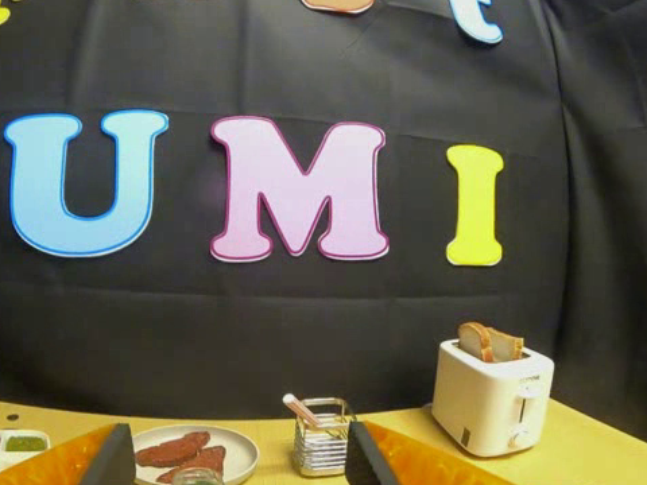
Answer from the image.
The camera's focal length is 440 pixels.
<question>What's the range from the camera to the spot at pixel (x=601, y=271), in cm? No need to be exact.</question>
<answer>99 centimetres</answer>
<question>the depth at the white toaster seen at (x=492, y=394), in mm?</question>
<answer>548 millimetres</answer>
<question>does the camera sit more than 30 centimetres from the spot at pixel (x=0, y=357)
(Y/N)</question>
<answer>Y</answer>
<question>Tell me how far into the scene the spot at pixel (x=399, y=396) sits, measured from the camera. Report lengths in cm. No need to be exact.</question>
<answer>85 centimetres</answer>
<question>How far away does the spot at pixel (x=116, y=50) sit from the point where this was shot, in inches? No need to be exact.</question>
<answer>29 inches</answer>
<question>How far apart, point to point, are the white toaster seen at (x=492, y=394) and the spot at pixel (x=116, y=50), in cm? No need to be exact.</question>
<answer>95 centimetres</answer>
